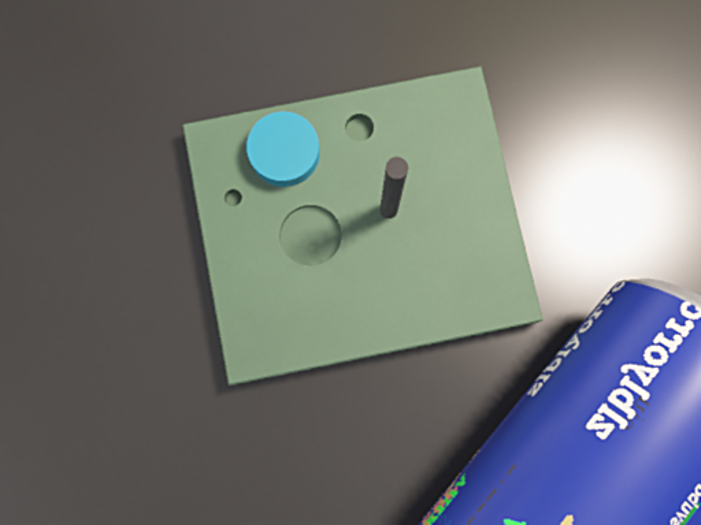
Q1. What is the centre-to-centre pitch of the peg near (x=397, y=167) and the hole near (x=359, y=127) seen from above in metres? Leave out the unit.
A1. 0.03

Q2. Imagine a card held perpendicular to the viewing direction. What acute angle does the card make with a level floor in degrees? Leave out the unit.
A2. 9

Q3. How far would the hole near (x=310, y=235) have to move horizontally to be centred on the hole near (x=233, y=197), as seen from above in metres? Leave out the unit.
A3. 0.03

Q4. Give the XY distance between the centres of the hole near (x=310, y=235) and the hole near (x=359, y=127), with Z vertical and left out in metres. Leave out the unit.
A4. 0.04

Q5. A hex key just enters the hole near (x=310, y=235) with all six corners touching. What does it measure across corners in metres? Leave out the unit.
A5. 0.02

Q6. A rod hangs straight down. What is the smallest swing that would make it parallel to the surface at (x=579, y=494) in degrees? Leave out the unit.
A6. 71

